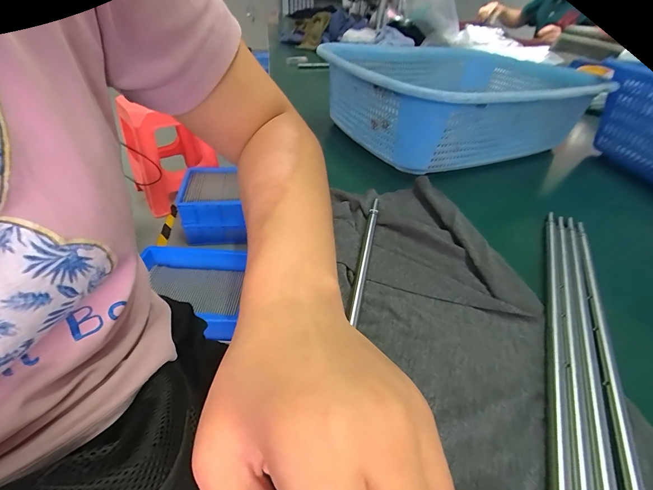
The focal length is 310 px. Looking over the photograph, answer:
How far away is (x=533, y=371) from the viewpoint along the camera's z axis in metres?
0.17

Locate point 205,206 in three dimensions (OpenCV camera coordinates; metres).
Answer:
(-0.453, -0.146, 1.180)

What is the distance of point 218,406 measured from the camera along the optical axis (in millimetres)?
110

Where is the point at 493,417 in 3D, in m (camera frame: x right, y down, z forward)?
(0.076, 0.079, 0.143)

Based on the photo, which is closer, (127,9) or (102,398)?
(127,9)

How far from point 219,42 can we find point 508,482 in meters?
0.27

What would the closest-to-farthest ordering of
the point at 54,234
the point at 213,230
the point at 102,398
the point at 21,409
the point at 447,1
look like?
the point at 54,234 < the point at 21,409 < the point at 102,398 < the point at 447,1 < the point at 213,230

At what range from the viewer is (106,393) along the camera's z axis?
232mm

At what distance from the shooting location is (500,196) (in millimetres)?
452

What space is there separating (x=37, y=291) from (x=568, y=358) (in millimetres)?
287

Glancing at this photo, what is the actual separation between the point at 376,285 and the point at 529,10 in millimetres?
1100

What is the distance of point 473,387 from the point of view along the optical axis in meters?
0.16

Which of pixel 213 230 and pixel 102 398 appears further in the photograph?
pixel 213 230

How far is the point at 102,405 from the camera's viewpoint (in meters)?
0.23

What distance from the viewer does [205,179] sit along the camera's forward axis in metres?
1.22

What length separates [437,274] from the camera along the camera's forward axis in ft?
0.71

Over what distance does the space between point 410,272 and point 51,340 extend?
0.792 ft

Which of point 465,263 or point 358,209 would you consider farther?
point 358,209

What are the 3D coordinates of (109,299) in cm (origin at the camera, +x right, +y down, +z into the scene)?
(-15.4, 3.9, 22.3)

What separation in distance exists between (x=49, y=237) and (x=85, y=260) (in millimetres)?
24

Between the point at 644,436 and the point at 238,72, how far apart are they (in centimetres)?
30.3

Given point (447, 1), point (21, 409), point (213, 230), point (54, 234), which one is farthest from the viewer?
point (213, 230)

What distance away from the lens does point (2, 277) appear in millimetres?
154
